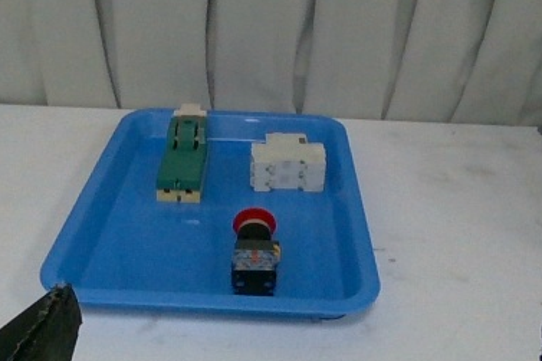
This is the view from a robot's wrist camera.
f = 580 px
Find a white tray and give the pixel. I'd need a view that shows the white tray, and this one doesn't.
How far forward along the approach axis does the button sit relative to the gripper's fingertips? About 294 millimeters, forward only.
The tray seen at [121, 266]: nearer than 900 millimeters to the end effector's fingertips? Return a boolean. true
